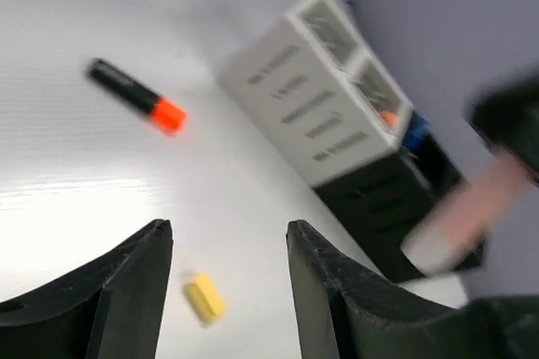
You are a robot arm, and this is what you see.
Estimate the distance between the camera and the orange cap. Roughly 43.5 centimetres from the viewpoint.
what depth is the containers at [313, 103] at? Its depth is about 48.0 centimetres.
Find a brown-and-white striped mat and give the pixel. No brown-and-white striped mat in view, so I can't say.
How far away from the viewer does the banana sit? There isn't a banana in this view.
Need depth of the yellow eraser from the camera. Roughly 38.4 centimetres from the viewpoint.
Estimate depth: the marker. 17.2 centimetres.
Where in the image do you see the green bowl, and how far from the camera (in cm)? I can't tell, because I don't see any green bowl.
